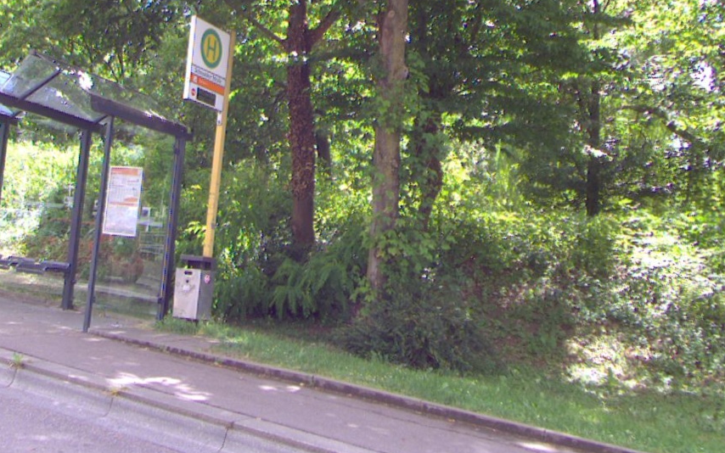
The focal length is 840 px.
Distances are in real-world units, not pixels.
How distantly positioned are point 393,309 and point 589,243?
18.7ft

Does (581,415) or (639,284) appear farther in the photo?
(639,284)

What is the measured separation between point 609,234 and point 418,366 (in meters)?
5.66

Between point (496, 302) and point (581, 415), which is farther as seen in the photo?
point (496, 302)

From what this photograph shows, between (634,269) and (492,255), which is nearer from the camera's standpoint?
(634,269)

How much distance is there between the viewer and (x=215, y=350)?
8.34 m

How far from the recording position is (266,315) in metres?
12.2

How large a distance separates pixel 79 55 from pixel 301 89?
25360 mm

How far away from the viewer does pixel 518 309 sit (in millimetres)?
12556

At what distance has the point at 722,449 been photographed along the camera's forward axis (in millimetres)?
7203

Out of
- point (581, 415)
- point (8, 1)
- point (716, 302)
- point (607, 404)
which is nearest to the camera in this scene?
point (581, 415)

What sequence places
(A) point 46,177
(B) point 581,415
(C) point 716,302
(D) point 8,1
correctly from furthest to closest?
(D) point 8,1 → (A) point 46,177 → (C) point 716,302 → (B) point 581,415

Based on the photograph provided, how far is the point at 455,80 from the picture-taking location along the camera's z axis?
12.1 m

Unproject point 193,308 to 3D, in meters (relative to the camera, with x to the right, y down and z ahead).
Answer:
(-1.93, 0.90, 9.38)

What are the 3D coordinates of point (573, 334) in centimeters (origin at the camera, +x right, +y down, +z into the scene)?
(282, 142, 1198)

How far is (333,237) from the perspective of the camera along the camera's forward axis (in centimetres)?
1485

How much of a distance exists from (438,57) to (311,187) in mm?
2836

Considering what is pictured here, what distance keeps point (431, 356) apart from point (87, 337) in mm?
3924

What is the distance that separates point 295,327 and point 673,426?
17.6ft

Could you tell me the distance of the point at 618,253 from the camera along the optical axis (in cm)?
1378

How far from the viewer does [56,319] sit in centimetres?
940

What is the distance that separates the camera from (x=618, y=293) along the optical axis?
1288cm

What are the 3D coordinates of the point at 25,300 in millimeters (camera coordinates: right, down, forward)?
(-4510, 960, 10746)
